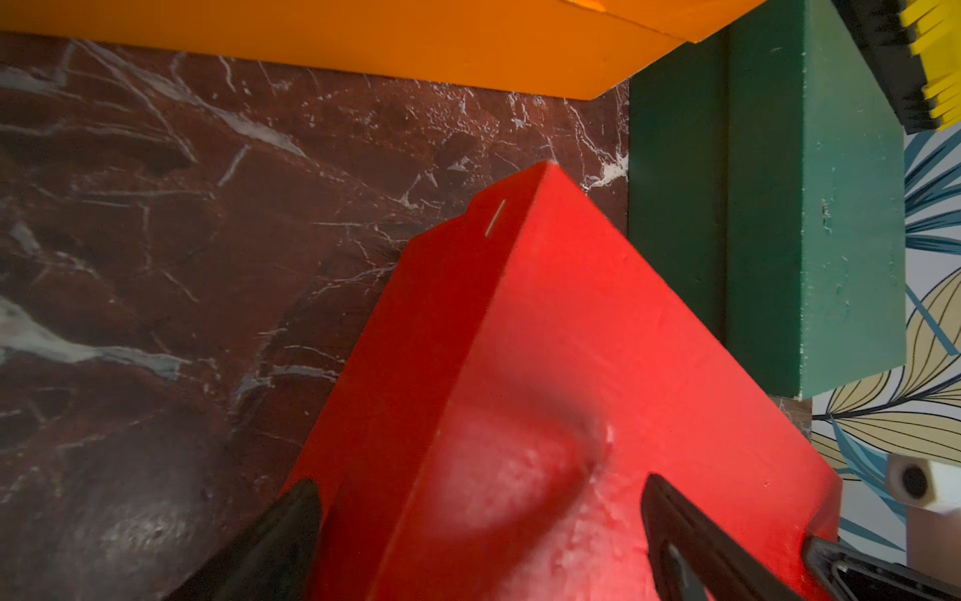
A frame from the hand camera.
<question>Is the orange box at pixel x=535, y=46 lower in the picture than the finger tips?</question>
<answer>No</answer>
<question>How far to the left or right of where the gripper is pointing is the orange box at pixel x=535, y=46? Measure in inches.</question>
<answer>1.2 in to the right</answer>
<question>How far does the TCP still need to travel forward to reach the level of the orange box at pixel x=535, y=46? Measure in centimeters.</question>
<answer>Around 16.2 cm</answer>
